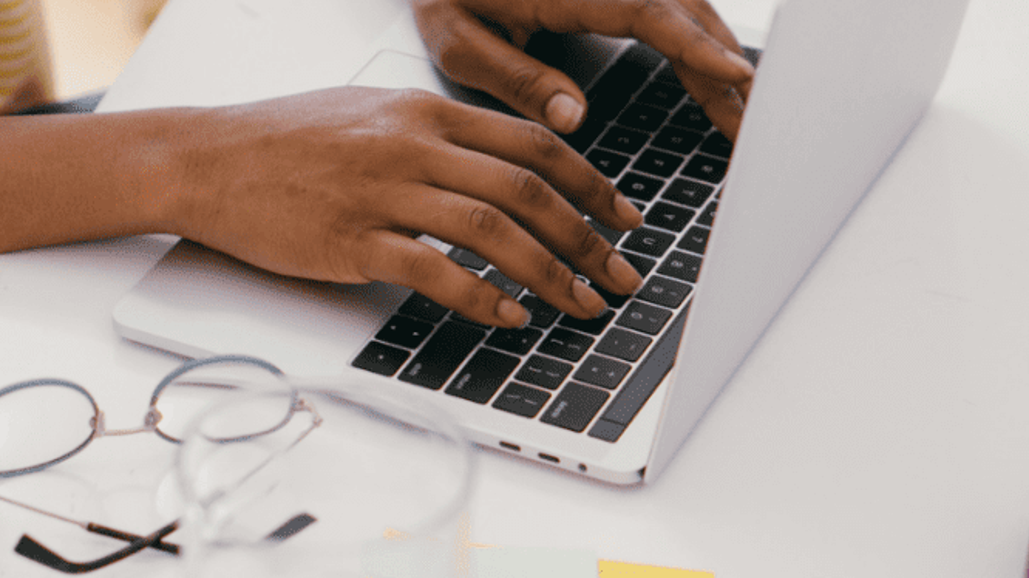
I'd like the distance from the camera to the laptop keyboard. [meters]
around 0.74 m
